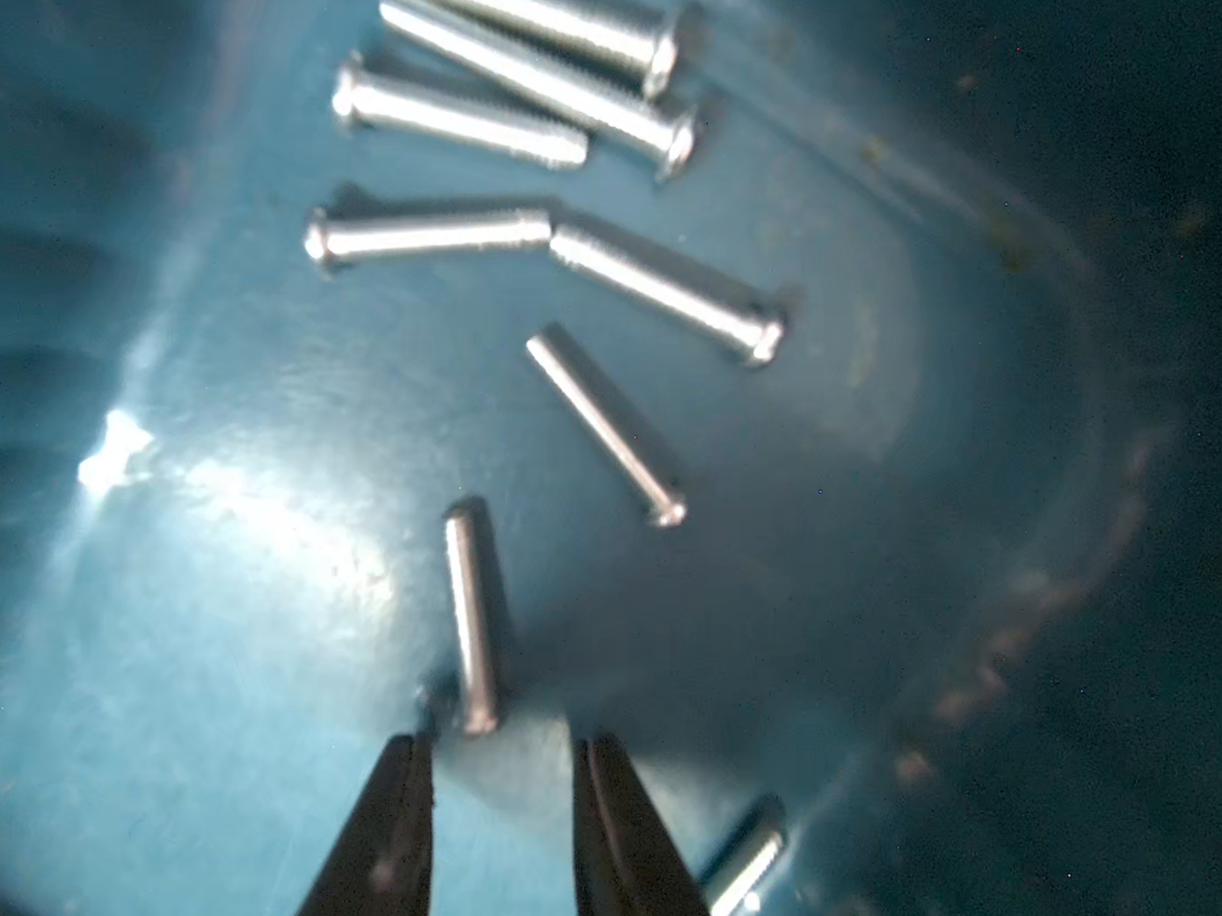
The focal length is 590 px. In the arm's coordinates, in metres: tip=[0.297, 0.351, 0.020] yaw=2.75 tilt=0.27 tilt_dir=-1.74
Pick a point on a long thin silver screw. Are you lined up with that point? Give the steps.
Long thin silver screw: pixel (534, 74)
Where the gripper would land: (530, 740)
Error right in the image ≈ 0.001 m
Error up in the image ≈ 0.097 m
Image right, in the arm's axes = (cos(yaw), sin(yaw)) = (cos(2.75), sin(2.75)) = (-0.924, 0.382)
Image up, in the arm's axes = (-sin(yaw), cos(yaw)) = (-0.382, -0.924)
Move = error right × image right + error up × image up = 0.001 × (-0.924, 0.382) + 0.097 × (-0.382, -0.924) = (-0.038, -0.089) m
Goal = tip + move = (0.297, 0.351) + (-0.038, -0.089) = (0.259, 0.262) m
Length of the move = √((-0.038)² + (-0.089)²) = 0.097 m
Lined up (within 0.02 m)? 0.097 ≥ 0.02, so no
